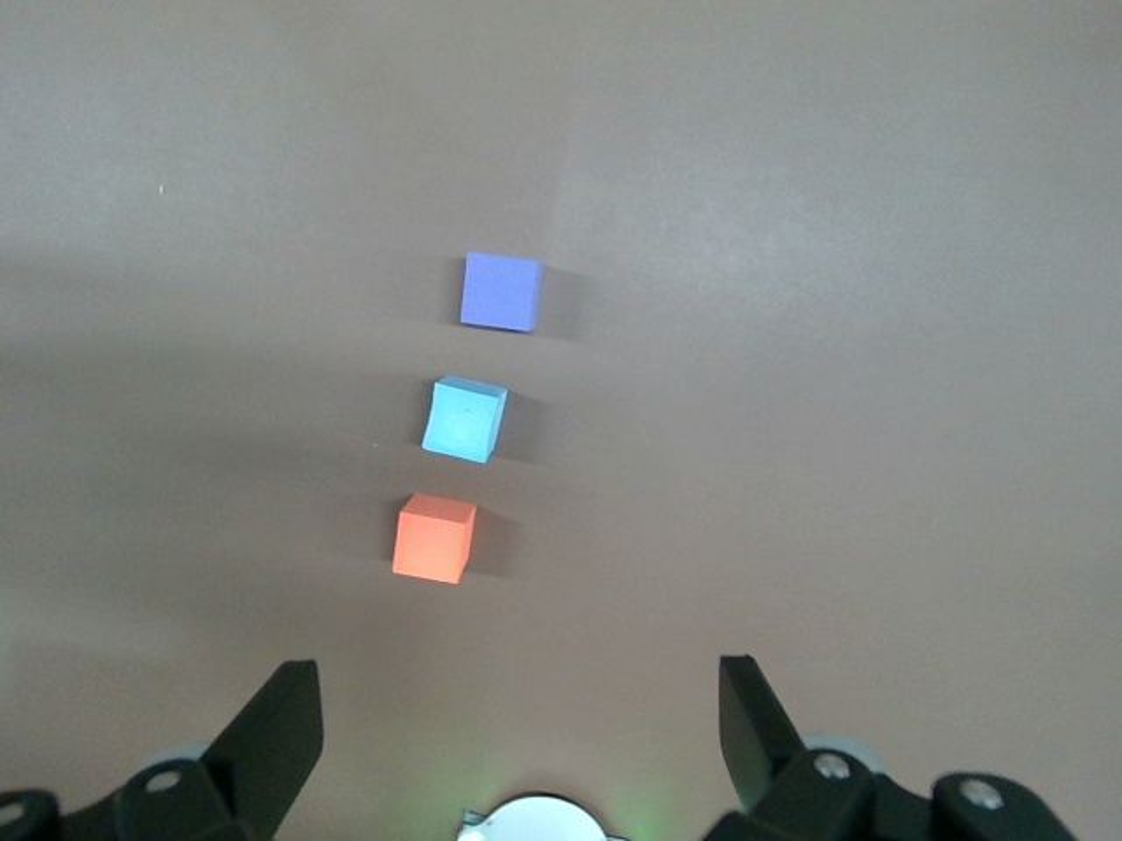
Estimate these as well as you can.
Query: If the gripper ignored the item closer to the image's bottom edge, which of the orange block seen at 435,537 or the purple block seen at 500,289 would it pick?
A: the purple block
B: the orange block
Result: A
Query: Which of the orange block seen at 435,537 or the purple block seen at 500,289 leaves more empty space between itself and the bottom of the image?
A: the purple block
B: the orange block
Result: A
